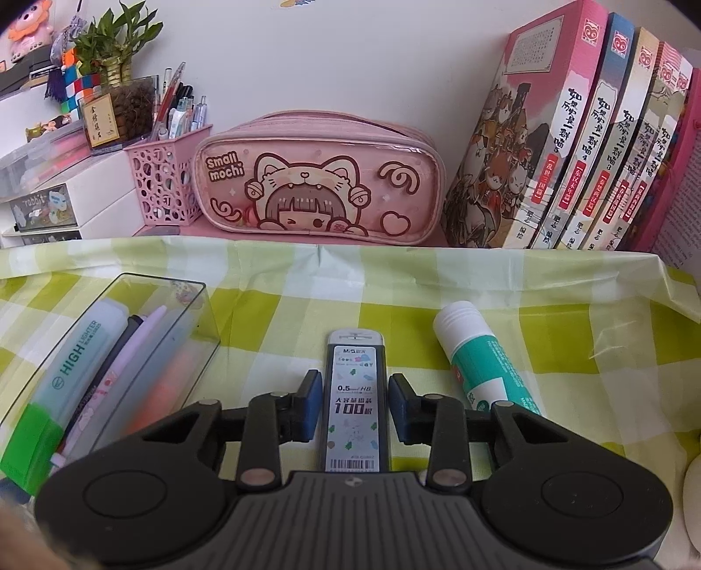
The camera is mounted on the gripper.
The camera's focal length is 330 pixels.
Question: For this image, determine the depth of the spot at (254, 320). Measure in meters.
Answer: 0.208 m

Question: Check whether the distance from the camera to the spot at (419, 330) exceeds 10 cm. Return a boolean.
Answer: true

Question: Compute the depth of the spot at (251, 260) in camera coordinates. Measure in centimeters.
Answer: 24.4 cm

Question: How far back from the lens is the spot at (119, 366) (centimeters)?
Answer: 12.8 cm

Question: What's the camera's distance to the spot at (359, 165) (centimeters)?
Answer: 24.3 cm

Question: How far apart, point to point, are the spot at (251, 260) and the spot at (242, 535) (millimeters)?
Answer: 224 mm

